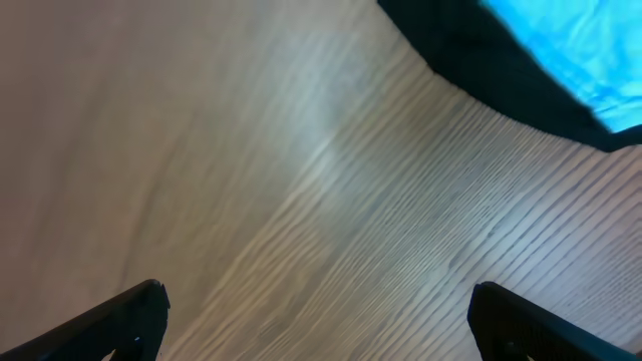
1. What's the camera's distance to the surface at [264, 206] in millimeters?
~329 millimetres.
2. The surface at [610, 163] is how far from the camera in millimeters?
~269 millimetres.
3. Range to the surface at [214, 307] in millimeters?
~374 millimetres.
